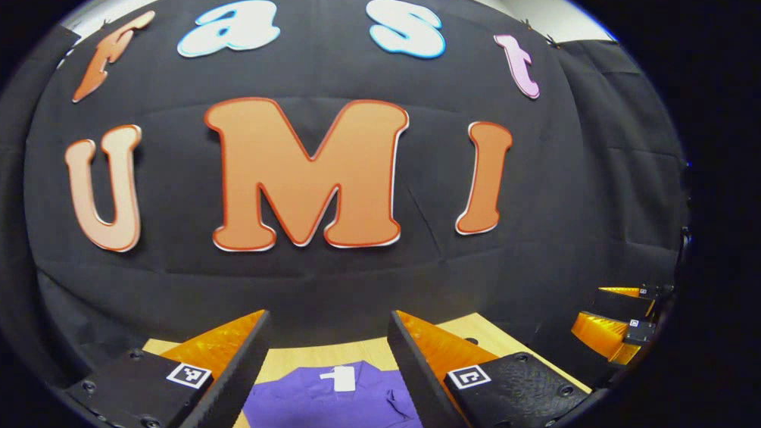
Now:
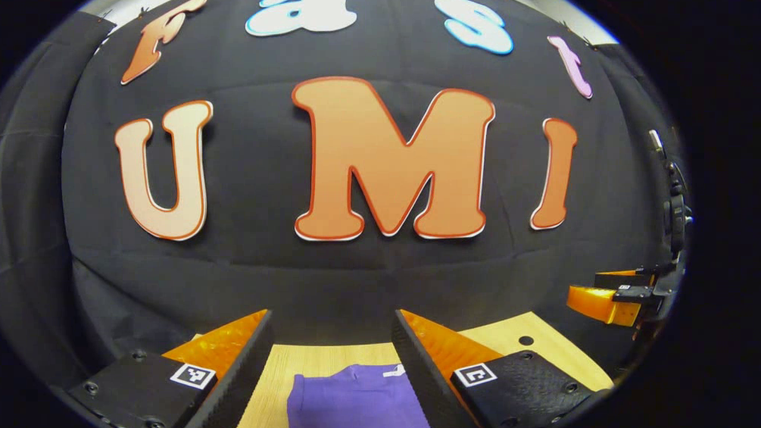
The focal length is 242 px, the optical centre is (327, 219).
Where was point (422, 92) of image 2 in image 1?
[330, 105]
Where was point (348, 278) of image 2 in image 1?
[270, 284]
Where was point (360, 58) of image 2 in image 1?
[275, 75]
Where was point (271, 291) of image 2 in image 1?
[206, 297]
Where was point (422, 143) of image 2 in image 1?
[327, 157]
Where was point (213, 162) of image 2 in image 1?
[143, 181]
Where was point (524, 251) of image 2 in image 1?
[453, 255]
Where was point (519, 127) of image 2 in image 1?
[440, 134]
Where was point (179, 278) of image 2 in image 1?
[127, 286]
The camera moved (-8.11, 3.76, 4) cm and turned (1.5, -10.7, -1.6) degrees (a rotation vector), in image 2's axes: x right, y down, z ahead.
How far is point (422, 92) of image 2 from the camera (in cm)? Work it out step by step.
Same point in image 1: (330, 105)
Lens distortion: too large to triangulate
Estimated depth ≈ 35.0 cm
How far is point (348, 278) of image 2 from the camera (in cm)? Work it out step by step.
Same point in image 1: (270, 284)
Lens distortion: too large to triangulate
Estimated depth ≈ 49.3 cm
